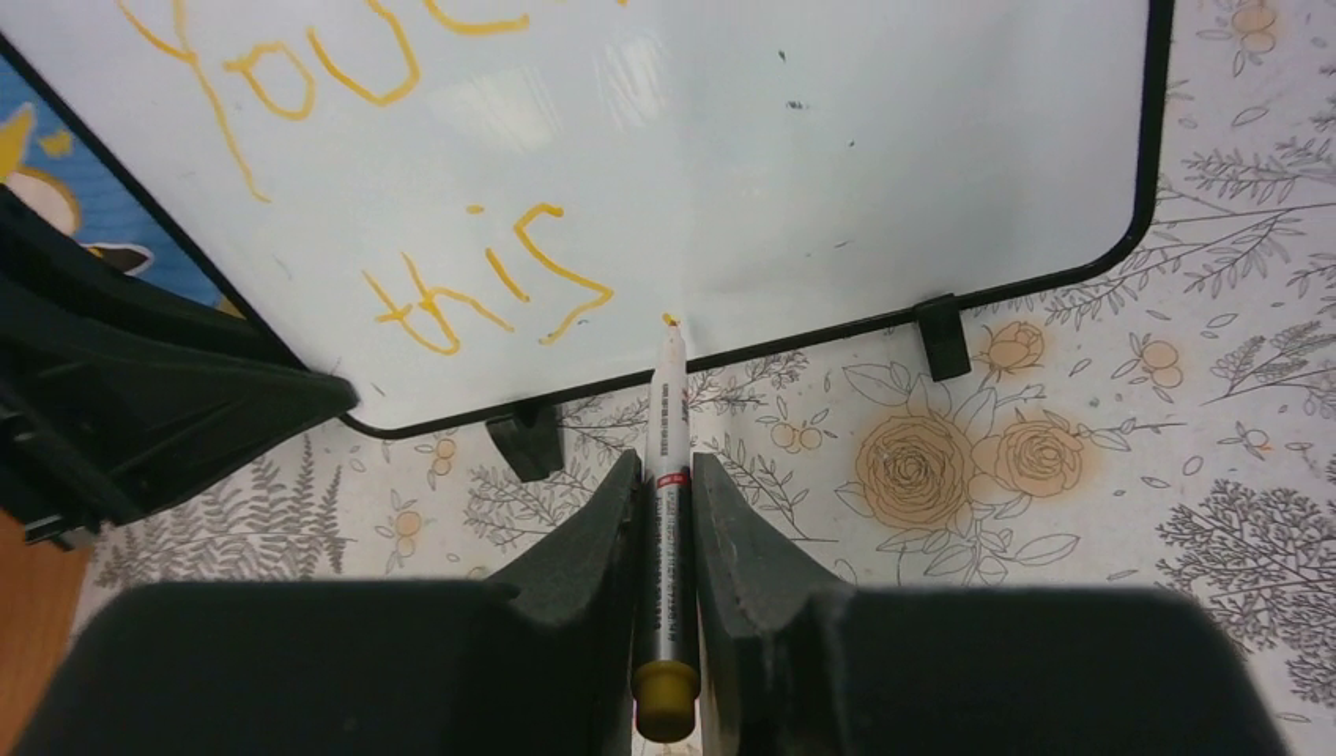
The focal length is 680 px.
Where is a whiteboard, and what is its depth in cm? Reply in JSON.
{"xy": [475, 180], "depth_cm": 20.6}
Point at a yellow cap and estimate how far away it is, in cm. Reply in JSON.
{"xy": [665, 684], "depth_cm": 9.2}
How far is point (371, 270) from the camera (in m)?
0.230
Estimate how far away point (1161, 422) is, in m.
0.222
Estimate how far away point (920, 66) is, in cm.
17.6
